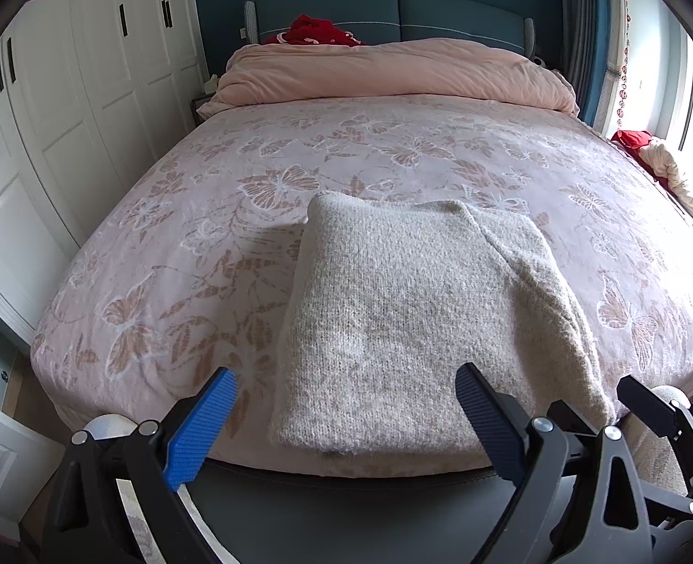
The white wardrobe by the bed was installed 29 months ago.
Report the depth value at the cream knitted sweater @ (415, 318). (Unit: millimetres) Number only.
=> 180
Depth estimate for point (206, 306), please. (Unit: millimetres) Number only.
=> 268
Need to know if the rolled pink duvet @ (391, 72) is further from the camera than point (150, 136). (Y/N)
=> N
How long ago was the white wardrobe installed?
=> 29 months ago
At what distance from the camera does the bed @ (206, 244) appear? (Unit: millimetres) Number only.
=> 336
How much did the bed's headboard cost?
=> The photo can't tell me what it cost.
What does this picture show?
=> A bedroom with a folded cream knitted item lying on a bed with a pink floral cover, seen between black and blue robot grippers.
